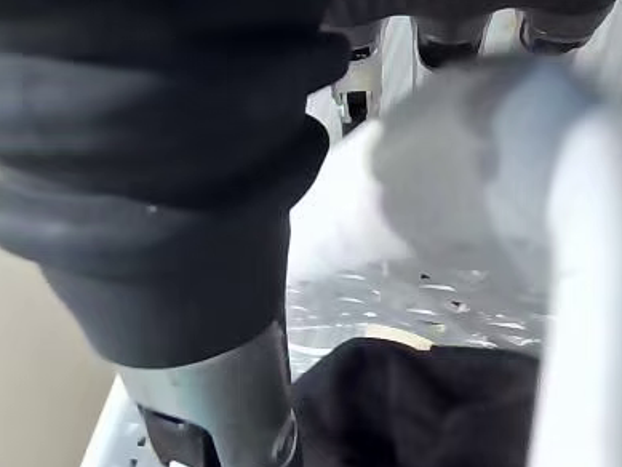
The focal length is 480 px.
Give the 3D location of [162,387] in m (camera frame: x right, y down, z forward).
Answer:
(-0.020, 0.021, 0.069)

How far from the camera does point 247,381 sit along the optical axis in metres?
0.073

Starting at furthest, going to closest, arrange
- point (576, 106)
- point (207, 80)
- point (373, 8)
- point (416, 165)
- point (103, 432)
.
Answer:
1. point (103, 432)
2. point (416, 165)
3. point (576, 106)
4. point (373, 8)
5. point (207, 80)

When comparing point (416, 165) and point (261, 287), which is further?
point (416, 165)

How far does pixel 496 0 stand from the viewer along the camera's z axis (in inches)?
3.21

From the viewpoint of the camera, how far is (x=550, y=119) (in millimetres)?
100

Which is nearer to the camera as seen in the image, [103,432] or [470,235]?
[470,235]

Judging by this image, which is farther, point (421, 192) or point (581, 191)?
point (421, 192)

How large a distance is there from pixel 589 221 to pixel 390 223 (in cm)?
5.5

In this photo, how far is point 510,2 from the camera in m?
0.083

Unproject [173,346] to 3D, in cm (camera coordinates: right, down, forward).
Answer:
(-1.8, 1.5, 6.5)

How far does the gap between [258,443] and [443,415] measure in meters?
0.115

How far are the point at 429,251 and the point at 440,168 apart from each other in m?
0.027

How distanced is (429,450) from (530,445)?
0.113ft

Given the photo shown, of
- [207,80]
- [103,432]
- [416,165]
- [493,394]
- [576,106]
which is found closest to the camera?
[207,80]

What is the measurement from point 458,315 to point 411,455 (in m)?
0.052

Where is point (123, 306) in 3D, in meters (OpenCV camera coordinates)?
(-0.023, 0.009, 0.062)

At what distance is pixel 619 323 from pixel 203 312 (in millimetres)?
69

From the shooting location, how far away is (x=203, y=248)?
2.35 inches

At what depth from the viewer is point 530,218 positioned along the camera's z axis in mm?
105

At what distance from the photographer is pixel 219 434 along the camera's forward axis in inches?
2.95

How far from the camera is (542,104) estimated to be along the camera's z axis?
101mm

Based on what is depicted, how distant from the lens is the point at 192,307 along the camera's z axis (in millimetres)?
63
